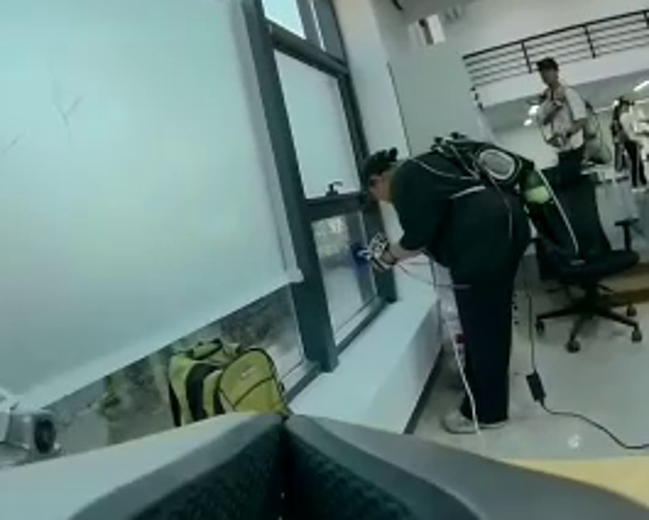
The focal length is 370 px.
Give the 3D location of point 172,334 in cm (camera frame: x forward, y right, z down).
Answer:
(96.8, -41.8, 21.2)

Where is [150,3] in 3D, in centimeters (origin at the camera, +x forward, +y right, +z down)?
(97.5, -55.8, -84.1)

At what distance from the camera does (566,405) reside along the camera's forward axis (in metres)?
1.44

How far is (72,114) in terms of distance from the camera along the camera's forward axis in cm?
75.0

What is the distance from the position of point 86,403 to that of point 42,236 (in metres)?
0.45

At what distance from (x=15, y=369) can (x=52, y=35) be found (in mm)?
805

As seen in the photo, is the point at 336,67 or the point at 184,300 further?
the point at 336,67

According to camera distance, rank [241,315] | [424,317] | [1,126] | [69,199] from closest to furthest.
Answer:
[1,126]
[69,199]
[241,315]
[424,317]

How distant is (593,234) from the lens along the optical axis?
2122 mm

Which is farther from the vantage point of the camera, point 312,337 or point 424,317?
point 424,317

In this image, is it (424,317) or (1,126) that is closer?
(1,126)

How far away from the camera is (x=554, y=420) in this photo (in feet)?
4.50

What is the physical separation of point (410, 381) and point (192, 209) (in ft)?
3.75

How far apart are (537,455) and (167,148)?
1660 millimetres

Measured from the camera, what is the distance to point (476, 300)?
56.40 inches

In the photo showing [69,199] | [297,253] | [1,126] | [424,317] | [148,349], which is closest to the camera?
[1,126]

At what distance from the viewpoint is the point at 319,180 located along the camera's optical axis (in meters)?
1.79

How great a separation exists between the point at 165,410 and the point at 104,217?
1.935 ft

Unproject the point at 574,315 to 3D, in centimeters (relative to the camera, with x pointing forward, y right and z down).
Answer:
(216.1, 159.9, 36.4)

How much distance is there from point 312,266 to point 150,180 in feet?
2.41

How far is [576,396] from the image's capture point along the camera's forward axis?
4.845 ft

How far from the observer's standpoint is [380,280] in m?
2.28

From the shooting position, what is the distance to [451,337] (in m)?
2.02
